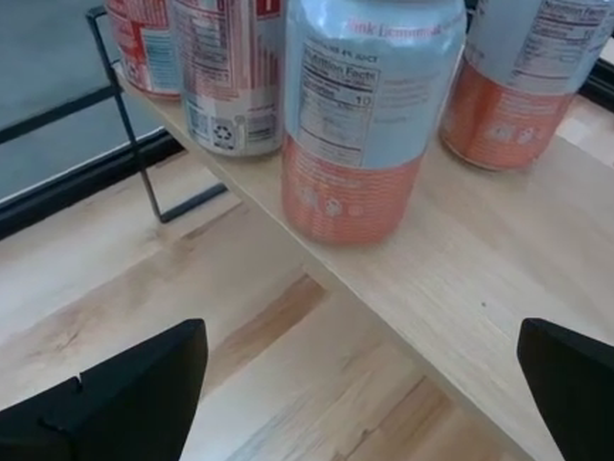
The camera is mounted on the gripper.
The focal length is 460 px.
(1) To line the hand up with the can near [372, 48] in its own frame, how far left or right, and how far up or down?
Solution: Right 0.6 cm; up 6.9 cm.
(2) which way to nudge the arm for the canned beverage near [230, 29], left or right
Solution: Left.
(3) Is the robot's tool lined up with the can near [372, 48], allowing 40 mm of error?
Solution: No.
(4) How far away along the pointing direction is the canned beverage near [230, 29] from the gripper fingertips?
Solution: 11.8 cm.
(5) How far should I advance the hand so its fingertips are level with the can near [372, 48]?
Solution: 6.2 cm.
